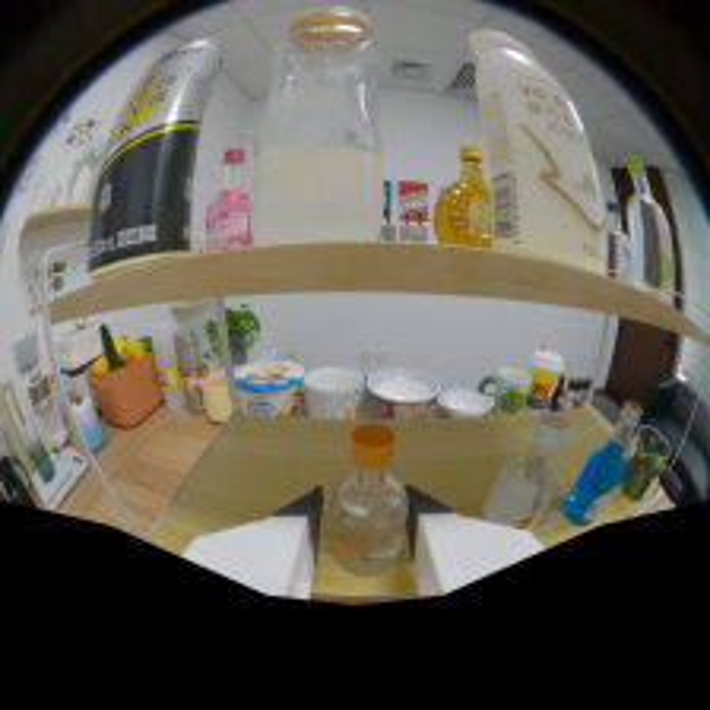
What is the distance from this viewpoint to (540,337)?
1.91m

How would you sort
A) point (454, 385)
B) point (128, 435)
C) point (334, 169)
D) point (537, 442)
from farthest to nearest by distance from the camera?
point (454, 385) > point (128, 435) > point (537, 442) > point (334, 169)

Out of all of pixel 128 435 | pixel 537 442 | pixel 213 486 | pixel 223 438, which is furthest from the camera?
pixel 128 435

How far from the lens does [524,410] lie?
575mm

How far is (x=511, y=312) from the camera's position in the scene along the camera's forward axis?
6.081ft

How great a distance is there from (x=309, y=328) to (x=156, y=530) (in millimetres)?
1867

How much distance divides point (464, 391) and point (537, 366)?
18.9cm

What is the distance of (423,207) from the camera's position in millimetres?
1647

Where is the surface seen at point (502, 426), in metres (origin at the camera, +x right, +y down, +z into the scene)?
(0.164, 0.078, 0.272)

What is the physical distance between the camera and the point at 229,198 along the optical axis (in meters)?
0.17

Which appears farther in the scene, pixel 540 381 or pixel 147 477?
pixel 540 381

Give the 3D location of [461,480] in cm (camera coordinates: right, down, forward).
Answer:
(8.8, 10.2, 20.2)

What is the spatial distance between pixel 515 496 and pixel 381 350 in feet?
6.20

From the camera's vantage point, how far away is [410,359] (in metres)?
2.01

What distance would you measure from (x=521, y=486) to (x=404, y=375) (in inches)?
19.41

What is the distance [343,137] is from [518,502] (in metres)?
0.17

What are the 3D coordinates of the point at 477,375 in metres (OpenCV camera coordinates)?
(0.958, 0.147, 2.034)

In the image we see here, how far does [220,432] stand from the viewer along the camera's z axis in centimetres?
26.1

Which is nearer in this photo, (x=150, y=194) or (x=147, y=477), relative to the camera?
(x=150, y=194)

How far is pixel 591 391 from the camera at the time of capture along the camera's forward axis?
1.763ft

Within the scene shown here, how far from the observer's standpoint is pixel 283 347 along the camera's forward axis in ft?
6.59

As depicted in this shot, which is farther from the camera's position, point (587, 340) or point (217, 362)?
point (587, 340)

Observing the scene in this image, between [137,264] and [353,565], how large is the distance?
0.18 meters
